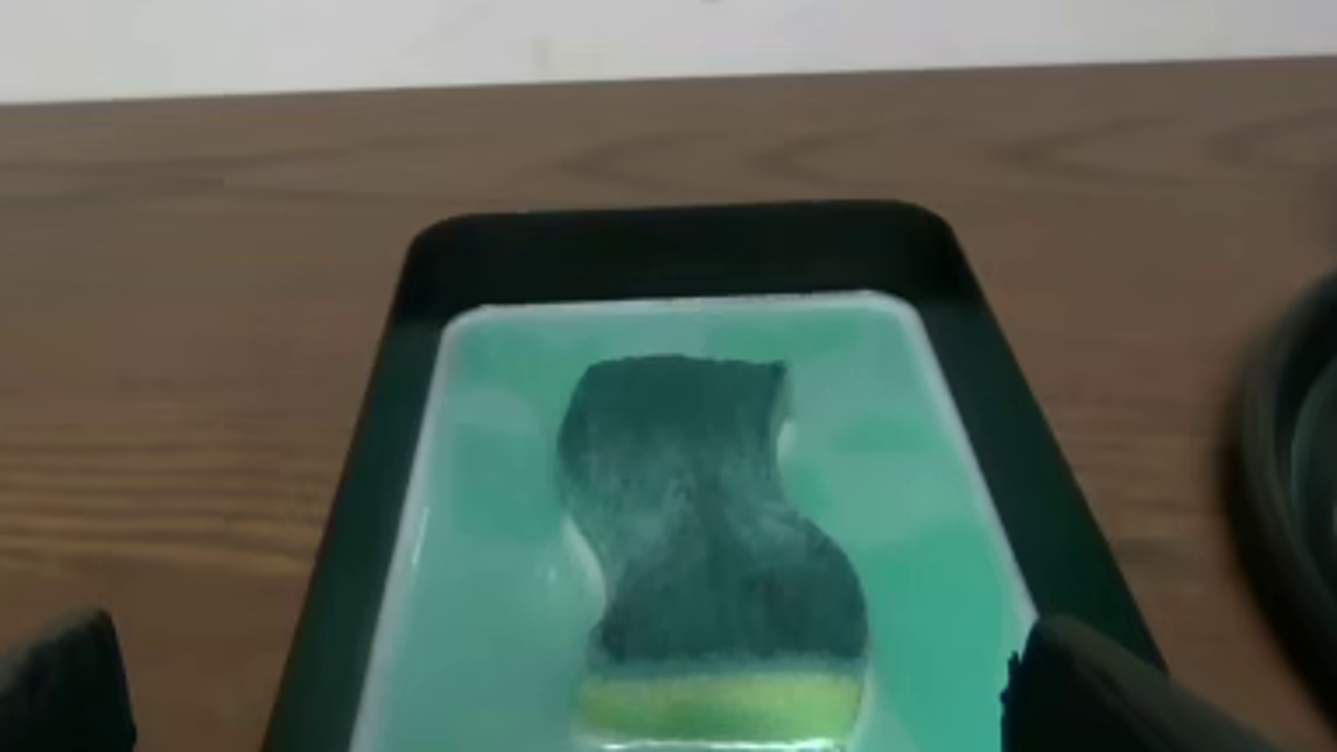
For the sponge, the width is 6.9cm.
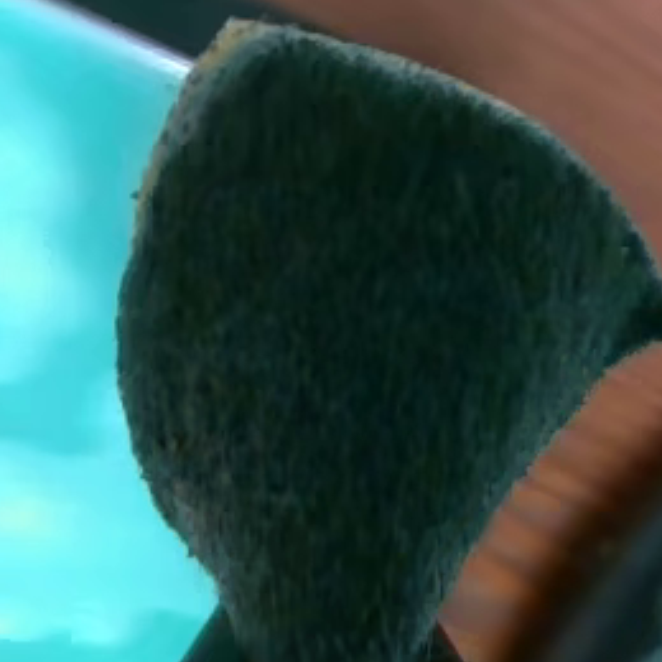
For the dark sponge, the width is 4.1cm.
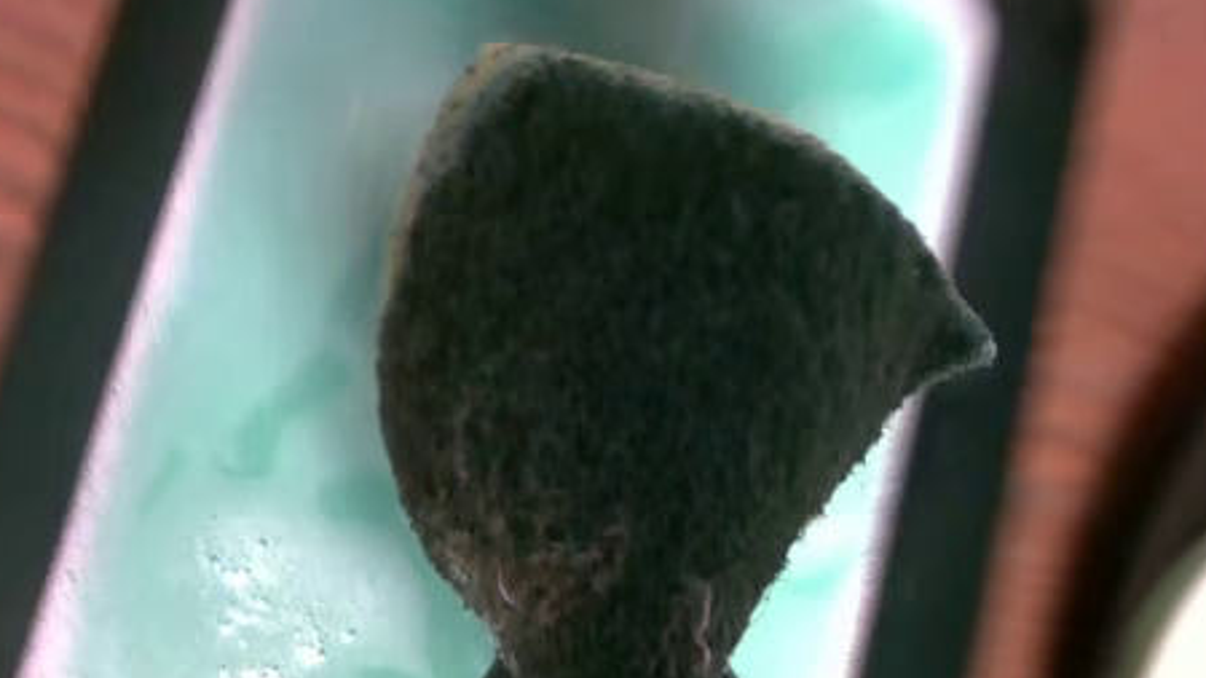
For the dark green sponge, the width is 4.3cm.
